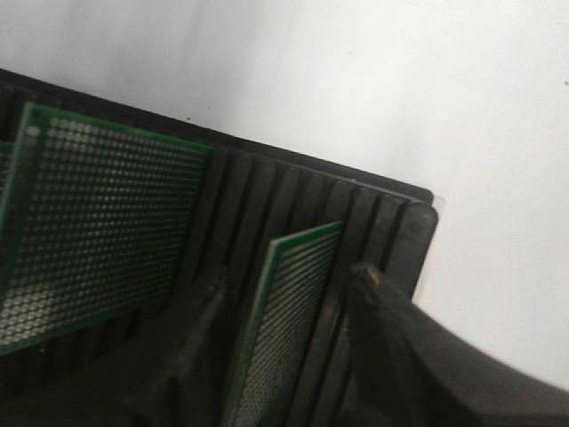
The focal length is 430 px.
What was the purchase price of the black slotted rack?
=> The price of the rack cannot be determined from the photo.
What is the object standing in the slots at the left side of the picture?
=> It is a green perforated circuit board covered with rows of small dots.
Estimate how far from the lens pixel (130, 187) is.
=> I'd estimate 13.1 cm.
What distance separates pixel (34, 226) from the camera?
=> 10.4 cm from the camera.
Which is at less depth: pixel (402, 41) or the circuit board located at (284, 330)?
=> The circuit board located at (284, 330) is nearer.
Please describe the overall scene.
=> A black slotted rack rests on a plain white surface, holding green perforated circuit boards. Dark, blurred gripper fingers extend into view from the bottom of the picture, close to the boards.
